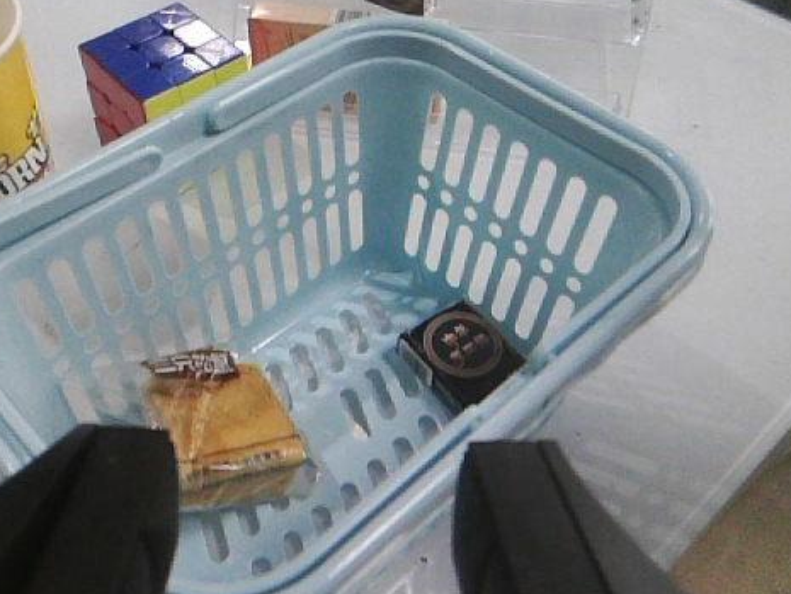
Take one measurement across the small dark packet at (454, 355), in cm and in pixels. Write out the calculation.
Real size ≈ 5.7 cm
Edge pixels: (425, 383), (491, 322)
Size in the image = √((491 − 425)² + (383 − 322)²) = 90 px
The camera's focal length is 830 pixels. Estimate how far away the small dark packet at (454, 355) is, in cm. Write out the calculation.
Distance from the camera = focal length × real size / size in the image = 830 × 5.7 / 90 = 52.6 cm
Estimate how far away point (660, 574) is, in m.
0.08
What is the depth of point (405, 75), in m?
0.47
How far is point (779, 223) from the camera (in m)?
0.62
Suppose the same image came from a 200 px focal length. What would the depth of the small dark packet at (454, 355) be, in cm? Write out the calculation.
Distance from the camera = focal length × real size / size in the image = 200 × 5.7 / 90 = 12.7 cm
